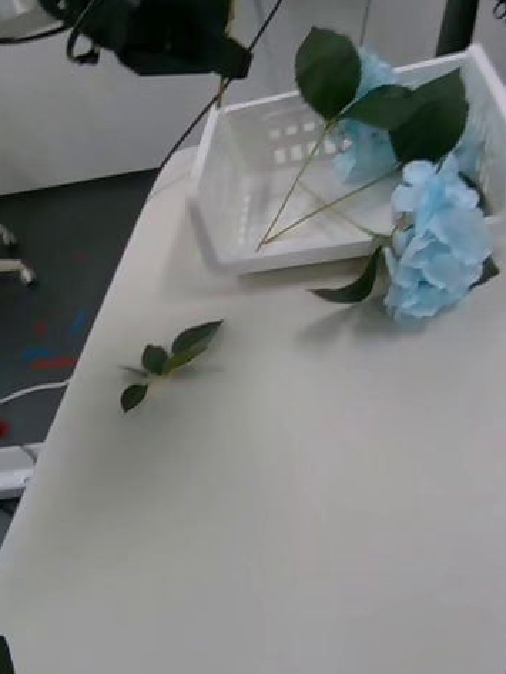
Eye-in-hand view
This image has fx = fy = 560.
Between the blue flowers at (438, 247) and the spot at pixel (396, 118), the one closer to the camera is the blue flowers at (438, 247).
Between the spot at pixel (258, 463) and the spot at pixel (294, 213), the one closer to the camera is the spot at pixel (258, 463).
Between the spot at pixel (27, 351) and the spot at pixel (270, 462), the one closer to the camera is the spot at pixel (270, 462).
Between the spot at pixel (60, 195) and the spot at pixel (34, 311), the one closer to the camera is the spot at pixel (34, 311).
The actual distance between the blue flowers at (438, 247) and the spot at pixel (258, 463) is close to 0.27m.
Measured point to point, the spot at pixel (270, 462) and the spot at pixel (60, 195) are 2.51m apart.
